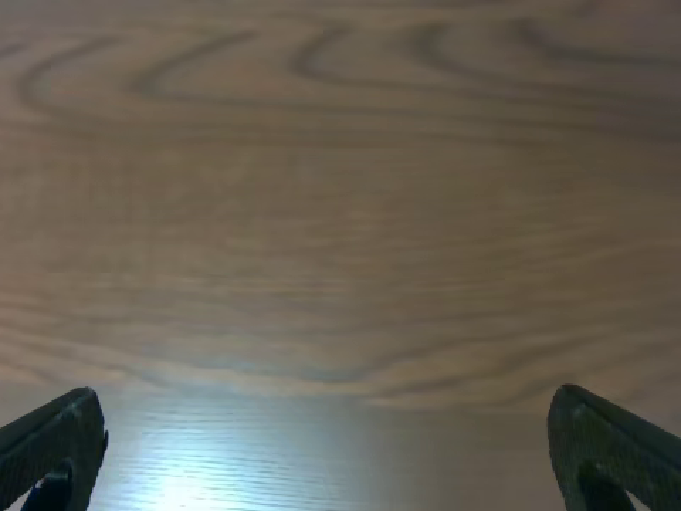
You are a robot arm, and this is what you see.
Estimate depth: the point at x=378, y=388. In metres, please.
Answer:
0.334
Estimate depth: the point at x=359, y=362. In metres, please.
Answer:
0.336
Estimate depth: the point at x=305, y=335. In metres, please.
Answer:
0.341
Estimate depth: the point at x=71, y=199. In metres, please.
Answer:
0.366
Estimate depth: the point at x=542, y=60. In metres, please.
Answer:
0.344
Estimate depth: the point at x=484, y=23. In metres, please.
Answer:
0.349
